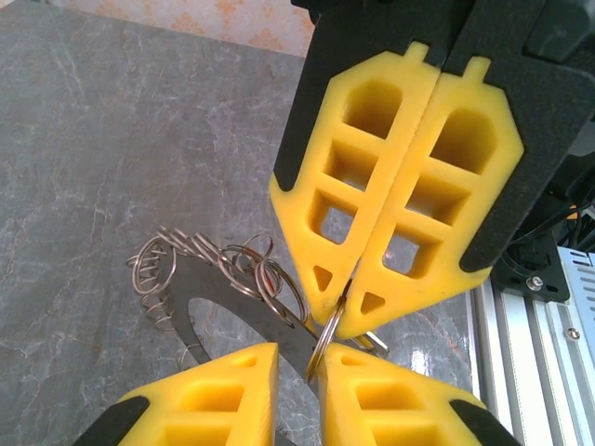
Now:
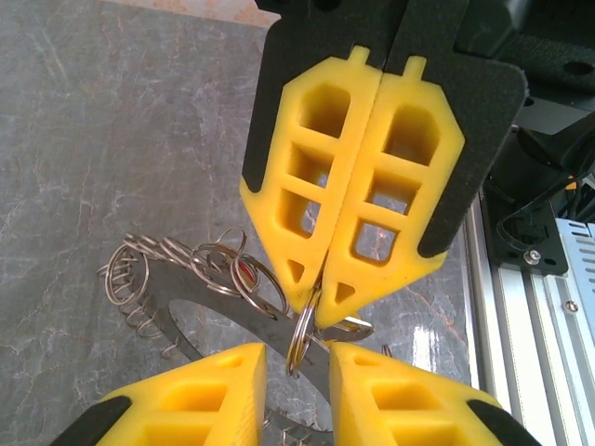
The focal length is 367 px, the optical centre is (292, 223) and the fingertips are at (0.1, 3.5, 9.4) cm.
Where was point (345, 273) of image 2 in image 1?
[375, 283]
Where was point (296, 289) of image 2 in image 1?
[320, 297]
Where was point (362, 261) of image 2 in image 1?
[395, 272]
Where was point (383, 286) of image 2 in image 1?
[417, 300]
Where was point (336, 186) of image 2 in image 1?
[376, 190]
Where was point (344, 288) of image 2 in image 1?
[372, 299]
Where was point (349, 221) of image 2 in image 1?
[386, 228]
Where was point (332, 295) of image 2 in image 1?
[358, 306]
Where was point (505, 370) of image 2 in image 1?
[507, 394]
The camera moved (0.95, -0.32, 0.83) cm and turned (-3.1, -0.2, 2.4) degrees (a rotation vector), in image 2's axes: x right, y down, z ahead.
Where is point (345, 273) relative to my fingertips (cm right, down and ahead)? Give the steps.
Same point in image 1: (375, 283)
Lens distortion: small
Corrected for the turn = (375, 283) rotated by (3.1, 0.2, -2.4) degrees = (378, 259)
Disparity in x = 378 - 345 = 33 px
Pixels from centre = 378 - 292 = 86 px
Depth = (focal length * move right - pixels from centre * move ahead) / disparity = (367 * 0.95 - 86 * 0.83) / 33 = (348.65 - 71.38) / 33 = 277.27 / 33 = 8.4 cm
Right of the camera = (x - centre x) * depth / focal length = (345 - 292) * 8.4 / 367 = 1.2 cm
Down from the camera = (y - centre y) * depth / focal length = (273 - 223) * 8.4 / 367 = 1.1 cm
Offset = (right, down, depth) - fingertips = (1.2, 1.1, 8.4) - (0.1, 3.5, 9.4) = (1.1, -2.4, -1.0) cm
Would closing now pinch that exact spot? no
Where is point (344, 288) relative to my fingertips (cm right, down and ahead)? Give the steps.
Same point in image 1: (372, 299)
Lens distortion: small
Corrected for the turn = (372, 299) rotated by (3.1, 0.2, -2.4) degrees = (375, 275)
Disparity in x = 375 - 344 = 31 px
Pixels from centre = 375 - 292 = 83 px
Depth = (focal length * move right - pixels from centre * move ahead) / disparity = (367 * 0.95 - 83 * 0.83) / 31 = (348.65 - 68.89) / 31 = 279.76 / 31 = 9.0 cm
Right of the camera = (x - centre x) * depth / focal length = (344 - 292) * 9.0 / 367 = 1.3 cm
Down from the camera = (y - centre y) * depth / focal length = (288 - 223) * 9.0 / 367 = 1.6 cm
Offset = (right, down, depth) - fingertips = (1.3, 1.6, 9.0) - (0.1, 3.5, 9.4) = (1.2, -1.9, -0.4) cm
Would closing now pinch that exact spot? maybe
